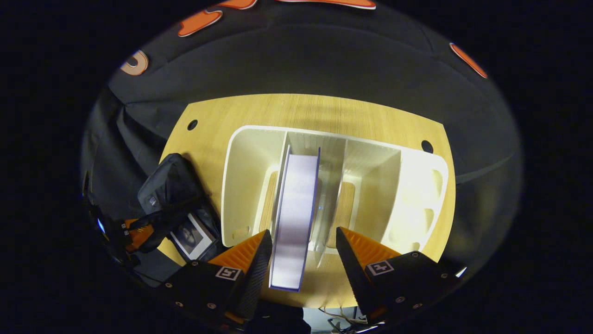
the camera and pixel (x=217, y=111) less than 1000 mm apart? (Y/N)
Y
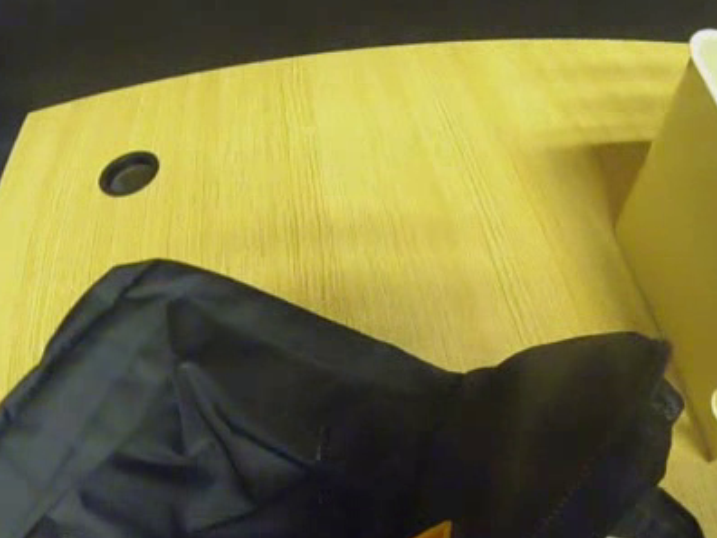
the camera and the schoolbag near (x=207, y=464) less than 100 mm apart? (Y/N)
N
